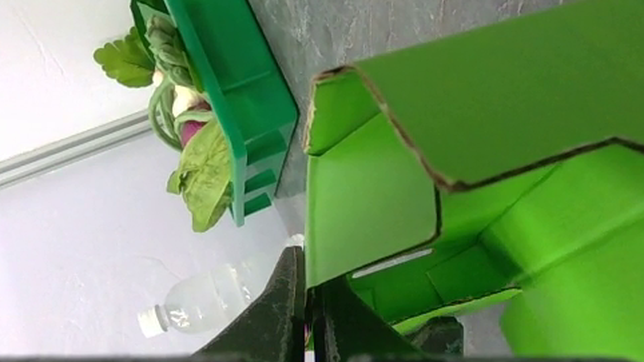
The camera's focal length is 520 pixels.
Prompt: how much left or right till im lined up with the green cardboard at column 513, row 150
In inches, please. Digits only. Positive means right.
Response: 1.0

